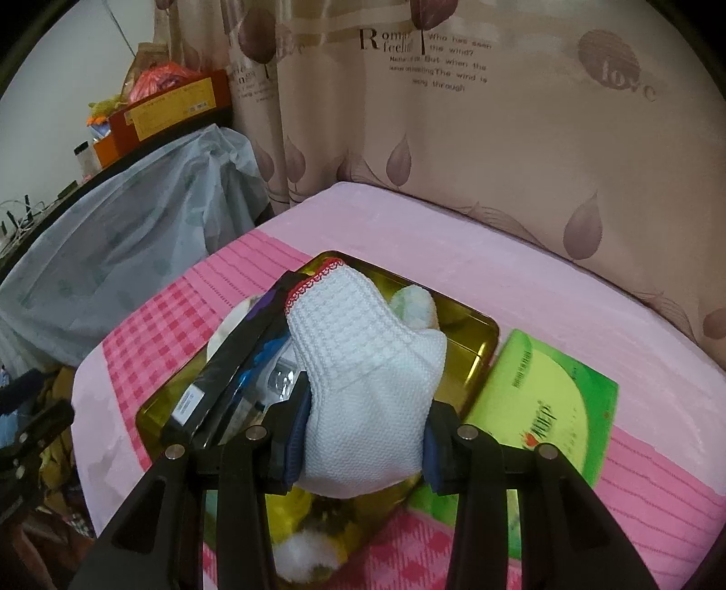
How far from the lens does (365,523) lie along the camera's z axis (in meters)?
0.106

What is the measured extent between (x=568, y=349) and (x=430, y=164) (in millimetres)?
298

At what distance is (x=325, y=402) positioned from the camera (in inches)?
3.76

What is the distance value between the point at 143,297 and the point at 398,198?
708 mm

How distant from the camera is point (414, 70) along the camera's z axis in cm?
27.5

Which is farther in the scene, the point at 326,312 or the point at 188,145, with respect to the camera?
the point at 188,145

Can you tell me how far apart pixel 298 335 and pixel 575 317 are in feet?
0.934

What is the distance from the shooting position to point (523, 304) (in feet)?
0.855

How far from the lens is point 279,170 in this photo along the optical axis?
0.498 m

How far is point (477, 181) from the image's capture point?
0.323 metres

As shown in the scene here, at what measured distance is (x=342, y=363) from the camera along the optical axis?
0.105m

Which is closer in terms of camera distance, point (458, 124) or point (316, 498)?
point (316, 498)

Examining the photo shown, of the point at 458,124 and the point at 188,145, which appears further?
the point at 188,145

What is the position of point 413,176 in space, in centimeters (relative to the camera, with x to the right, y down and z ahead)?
(7.7, -19.6, 39.1)

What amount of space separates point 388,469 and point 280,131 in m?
0.558

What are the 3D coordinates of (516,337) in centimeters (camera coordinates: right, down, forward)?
(9.9, 2.0, 16.3)

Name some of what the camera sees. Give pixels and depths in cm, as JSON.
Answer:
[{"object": "tin", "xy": [472, 326], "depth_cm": 20.3}]

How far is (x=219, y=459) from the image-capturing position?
6.8 cm
